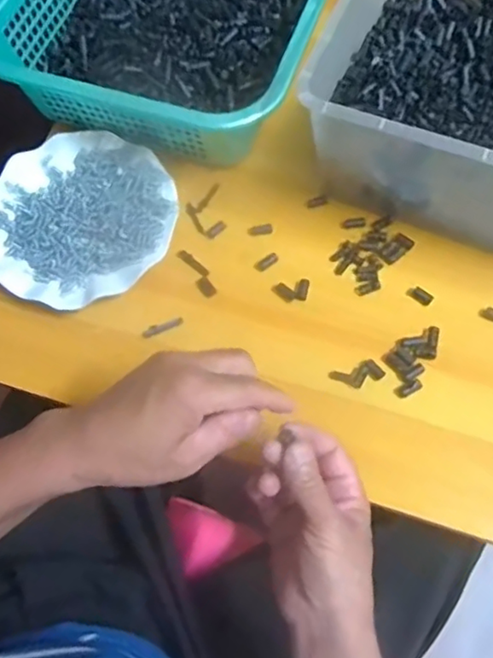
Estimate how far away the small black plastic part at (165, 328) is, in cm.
54.7
